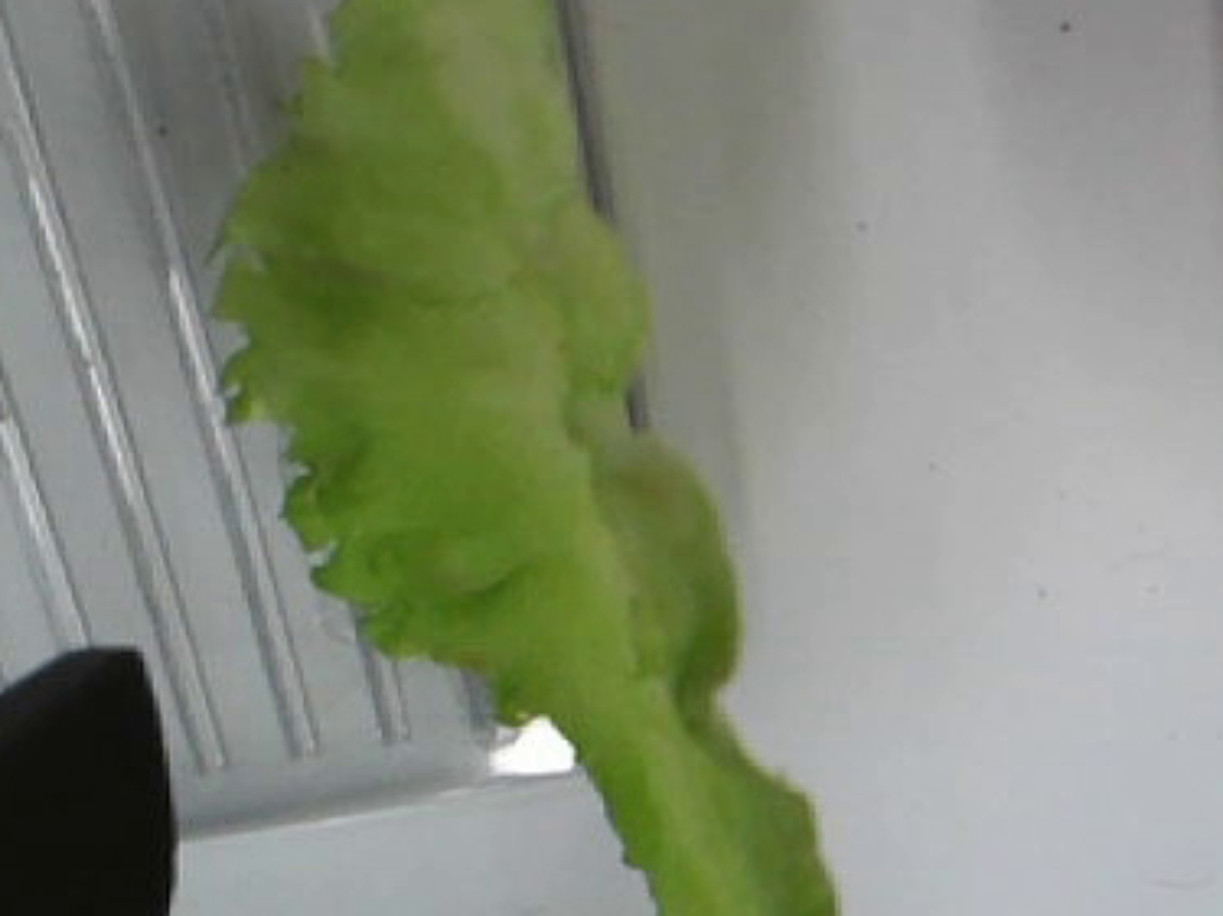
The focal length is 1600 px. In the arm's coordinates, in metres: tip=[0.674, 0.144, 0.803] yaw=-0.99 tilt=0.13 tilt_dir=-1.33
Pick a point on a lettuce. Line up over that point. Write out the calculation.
Lettuce: at (477, 467)
Spot straight below the gripper: (710, 359)
Offset right in the picture ≈ -0.027 m
Offset up in the picture ≈ -0.006 m
Picture right, in the arm's axes = (cos(yaw), sin(yaw)) = (cos(-0.99), sin(-0.99)) = (0.549, -0.836)
Picture up, in the arm's axes = (-sin(yaw), cos(yaw)) = (0.836, 0.549)
Move = offset right × picture right + offset up × picture up = -0.027 × (0.549, -0.836) + (-0.006) × (0.836, 0.549) = (-0.020, 0.019) m
Goal = tip + move = (0.674, 0.144) + (-0.020, 0.019) = (0.654, 0.163) m
Length of the move = √((-0.020)² + 0.019²) = 0.028 m
Lined up already (within 0.02 m)? 0.028 ≥ 0.02, so no
